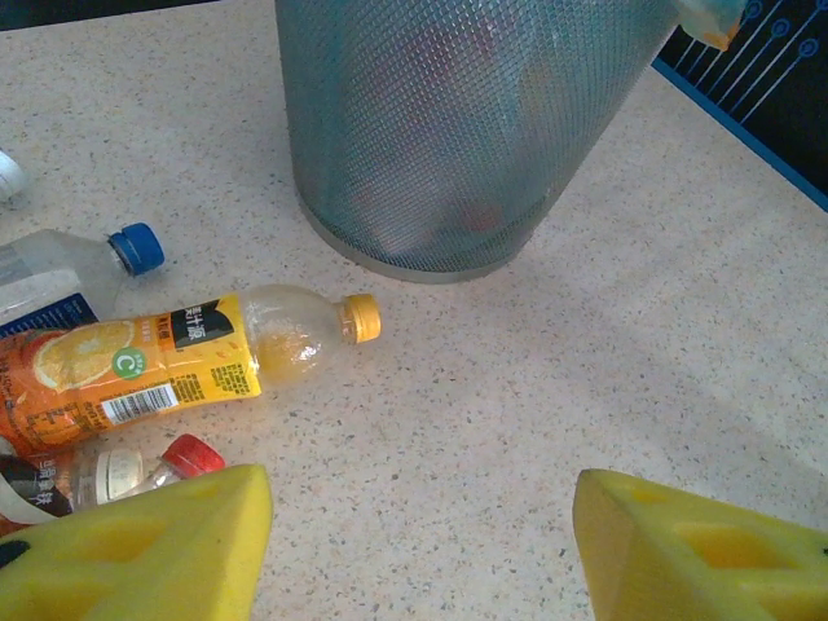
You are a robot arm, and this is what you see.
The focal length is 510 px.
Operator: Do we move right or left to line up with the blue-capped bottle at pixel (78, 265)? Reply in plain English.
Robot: In the photo, the blue-capped bottle at pixel (78, 265) is found to the left of the gripper.
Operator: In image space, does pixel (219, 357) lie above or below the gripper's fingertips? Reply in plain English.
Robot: In the shot, pixel (219, 357) is above the gripper's fingertips.
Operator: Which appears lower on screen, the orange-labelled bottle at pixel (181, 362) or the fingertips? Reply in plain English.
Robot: The fingertips are lower in the picture.
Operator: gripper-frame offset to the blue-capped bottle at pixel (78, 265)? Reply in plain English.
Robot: The fingertips will meet the blue-capped bottle at pixel (78, 265) after a gripper-frame move of 7.9 in to the left, 1.4 in down and 7.8 in forward.
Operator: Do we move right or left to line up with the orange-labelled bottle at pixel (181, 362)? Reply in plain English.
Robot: In the photo, the orange-labelled bottle at pixel (181, 362) is found to the left of the gripper.
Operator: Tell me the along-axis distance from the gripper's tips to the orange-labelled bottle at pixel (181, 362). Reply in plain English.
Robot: The orange-labelled bottle at pixel (181, 362) lies ahead of the gripper tips, along the gripper axis, by 6.0 in.
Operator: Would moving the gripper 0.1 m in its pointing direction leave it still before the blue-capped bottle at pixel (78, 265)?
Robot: yes
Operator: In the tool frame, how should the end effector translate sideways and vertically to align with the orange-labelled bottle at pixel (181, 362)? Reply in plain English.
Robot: In the end effector's frame, pointing the fingers straight at the orange-labelled bottle at pixel (181, 362) calls for a shift of 5.0 in to the left and 2.8 in down.
